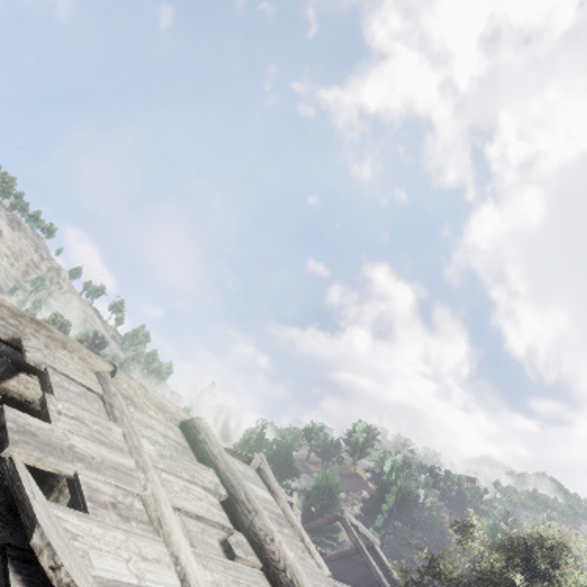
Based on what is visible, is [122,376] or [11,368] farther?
[11,368]

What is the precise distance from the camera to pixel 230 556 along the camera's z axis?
6.79 metres

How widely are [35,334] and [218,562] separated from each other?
12.2ft

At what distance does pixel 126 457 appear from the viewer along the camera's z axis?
21.3 feet

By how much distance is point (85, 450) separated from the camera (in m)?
5.93

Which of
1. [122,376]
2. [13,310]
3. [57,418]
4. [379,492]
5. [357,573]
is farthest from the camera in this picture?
[379,492]

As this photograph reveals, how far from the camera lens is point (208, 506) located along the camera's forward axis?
288 inches

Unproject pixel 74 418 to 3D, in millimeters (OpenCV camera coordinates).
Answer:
(-2490, 1388, 6258)

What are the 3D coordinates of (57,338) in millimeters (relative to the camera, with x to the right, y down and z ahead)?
(-3205, 562, 7325)

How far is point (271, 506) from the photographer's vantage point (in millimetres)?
9951

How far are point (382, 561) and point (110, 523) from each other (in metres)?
30.0

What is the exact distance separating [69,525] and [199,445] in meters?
4.16

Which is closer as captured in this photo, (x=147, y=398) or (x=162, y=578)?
(x=162, y=578)

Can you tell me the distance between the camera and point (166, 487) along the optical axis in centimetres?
676

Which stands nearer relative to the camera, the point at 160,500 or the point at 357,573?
the point at 160,500

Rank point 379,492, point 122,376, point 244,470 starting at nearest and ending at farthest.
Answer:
point 122,376 < point 244,470 < point 379,492

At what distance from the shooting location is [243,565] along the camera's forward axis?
6.84m

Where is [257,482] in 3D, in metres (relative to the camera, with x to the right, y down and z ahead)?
(-0.63, 3.59, 10.39)

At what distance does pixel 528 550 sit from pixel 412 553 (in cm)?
3273

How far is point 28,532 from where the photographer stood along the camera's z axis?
155 inches

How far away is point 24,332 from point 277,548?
14.7ft

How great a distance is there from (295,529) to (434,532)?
5455 cm

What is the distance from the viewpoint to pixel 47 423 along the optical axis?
5.75 m
